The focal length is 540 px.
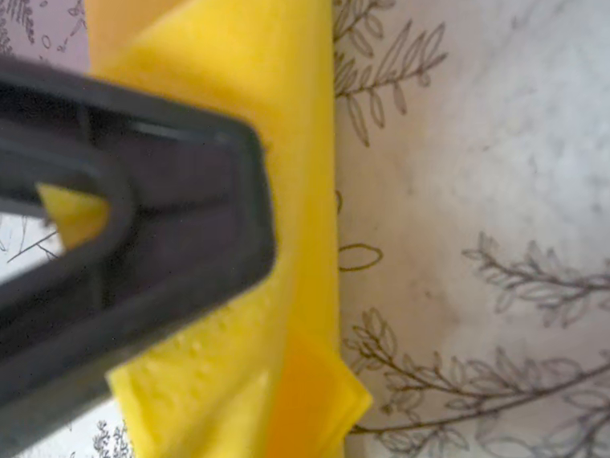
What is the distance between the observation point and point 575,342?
7.7cm

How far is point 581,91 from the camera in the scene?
0.080m

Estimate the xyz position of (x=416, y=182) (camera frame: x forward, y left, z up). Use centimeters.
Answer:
(9.3, -1.8, 0.6)

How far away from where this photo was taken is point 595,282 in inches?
2.99

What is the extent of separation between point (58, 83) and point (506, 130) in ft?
0.205

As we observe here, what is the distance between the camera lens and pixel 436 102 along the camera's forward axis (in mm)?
92

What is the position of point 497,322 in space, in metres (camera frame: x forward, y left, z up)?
(0.083, -0.028, -0.014)

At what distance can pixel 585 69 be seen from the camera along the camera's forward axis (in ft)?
0.262

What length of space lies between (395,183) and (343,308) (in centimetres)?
2.2

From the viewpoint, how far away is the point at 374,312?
95 mm

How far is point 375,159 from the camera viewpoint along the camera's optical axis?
0.322 feet

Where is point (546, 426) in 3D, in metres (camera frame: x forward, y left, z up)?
(0.077, -0.034, -0.026)

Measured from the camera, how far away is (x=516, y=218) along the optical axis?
3.26 inches

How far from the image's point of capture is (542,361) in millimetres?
79
